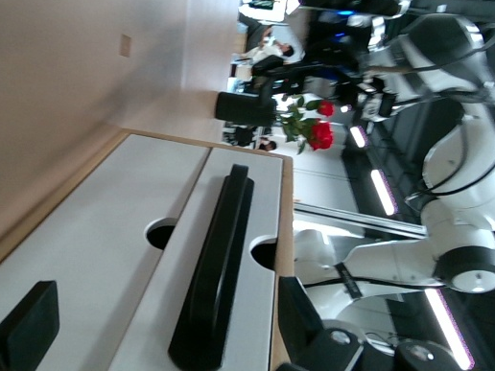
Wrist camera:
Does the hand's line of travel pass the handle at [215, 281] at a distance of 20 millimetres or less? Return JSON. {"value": false}
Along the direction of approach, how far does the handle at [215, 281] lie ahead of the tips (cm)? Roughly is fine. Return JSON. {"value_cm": 5}
